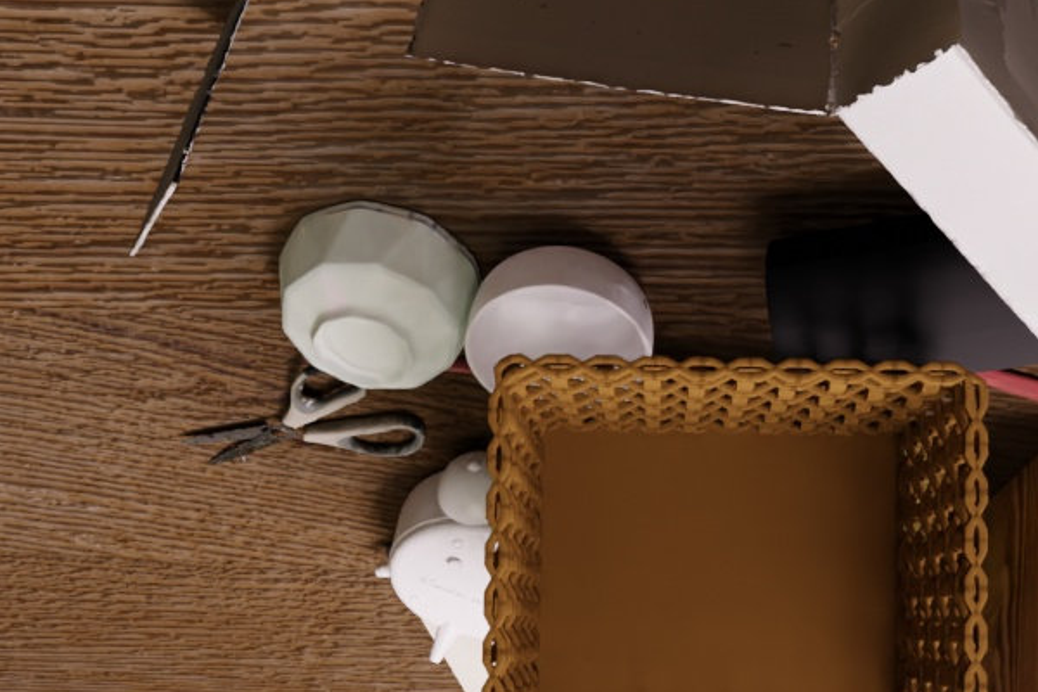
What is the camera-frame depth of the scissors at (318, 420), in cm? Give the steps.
Edges: (184, 434), (425, 426)
Physical size parallel to the image plane ≈ 15.2 cm
Size in the image = sqrt((425 - 184)^2 + (434 - 426)^2) = 241 px
Focal length ≈ 1590 px
Depth = focal length * physical size / size in the image = 1590 * 15.2 / 241 = 100.3 cm
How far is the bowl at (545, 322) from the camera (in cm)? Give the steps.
Edges: (463, 351), (650, 309)
Physical size parallel to the image plane ≈ 10.7 cm
Size in the image = sqrt((650 - 463)^2 + (351 - 309)^2) = 192 px
Depth = focal length * physical size / size in the image = 1590 * 10.7 / 192 = 88.6 cm
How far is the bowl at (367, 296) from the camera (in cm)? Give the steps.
Edges: (279, 283), (479, 283)
Physical size parallel to the image plane ≈ 11.2 cm
Size in the image = 479 - 279 = 200 px
Depth = focal length * physical size / size in the image = 1590 * 11.2 / 200 = 89.0 cm
